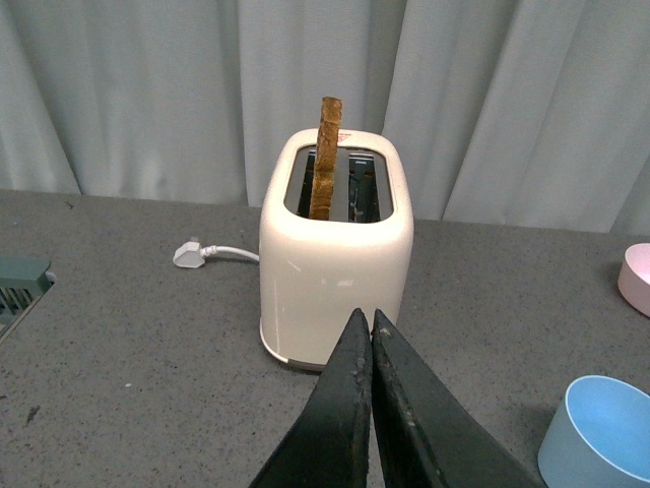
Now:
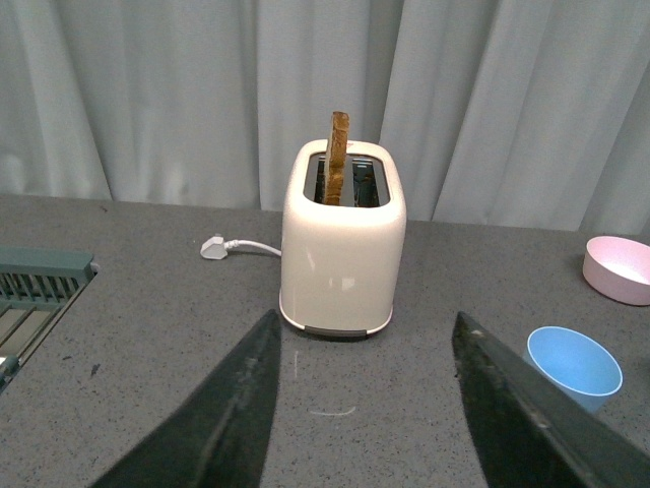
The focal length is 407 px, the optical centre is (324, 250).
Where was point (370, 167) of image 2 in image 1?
[370, 163]
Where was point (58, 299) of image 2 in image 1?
[13, 310]
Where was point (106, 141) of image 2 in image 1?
[69, 128]
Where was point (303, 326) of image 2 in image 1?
[286, 360]
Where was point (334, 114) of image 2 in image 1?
[324, 101]
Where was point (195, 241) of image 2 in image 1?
[170, 244]
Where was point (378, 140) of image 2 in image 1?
[381, 128]
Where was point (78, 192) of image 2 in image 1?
[42, 185]
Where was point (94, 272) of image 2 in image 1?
[51, 282]
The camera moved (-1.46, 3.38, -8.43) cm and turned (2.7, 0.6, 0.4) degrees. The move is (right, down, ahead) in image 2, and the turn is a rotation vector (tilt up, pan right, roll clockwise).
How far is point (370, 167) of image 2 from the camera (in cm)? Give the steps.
Same point in image 1: (370, 163)
Lens distortion: small
Without the rotation = (370, 163) rotated by (-2.7, -0.6, -0.4) degrees = (365, 183)
Parallax in y = 183 - 167 = 16 px
Pixels from centre = 183 - 250 = -67 px
Depth = (focal length * move down - pixels from centre * move ahead) / parallax = (407 * 3.38 - (-67) * (-8.43)) / 16 = (1375.66 - 564.81) / 16 = 810.85 / 16 = 50.7 cm
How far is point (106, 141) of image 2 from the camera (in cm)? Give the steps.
Same point in image 1: (69, 128)
Lens distortion: small
Without the rotation = (69, 128) rotated by (-2.7, -0.6, -0.4) degrees = (66, 150)
Parallax in x = 66 - 106 = -40 px
Pixels from centre = 66 - 324 = -258 px
Depth = (focal length * move right - pixels from centre * move ahead) / parallax = (407 * (-1.46) - (-258) * (-8.43)) / (-40) = (-594.22 - 2174.94) / (-40) = -2769.16 / (-40) = 69.2 cm
